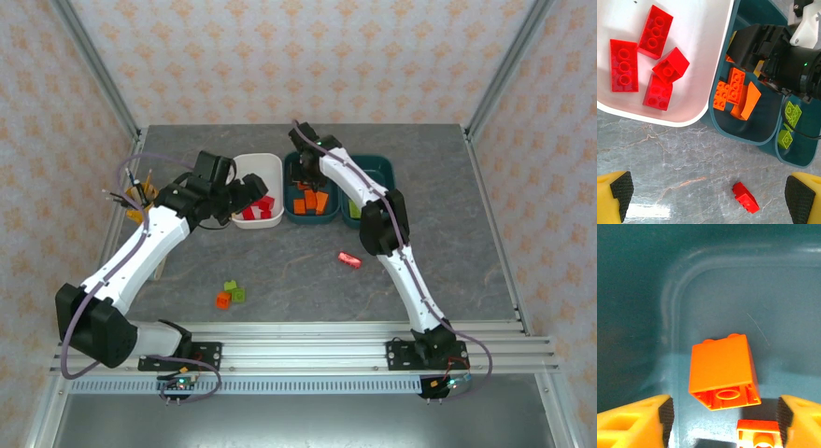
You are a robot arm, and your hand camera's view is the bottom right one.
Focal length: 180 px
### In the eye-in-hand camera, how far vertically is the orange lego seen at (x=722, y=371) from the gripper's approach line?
up 0.017 m

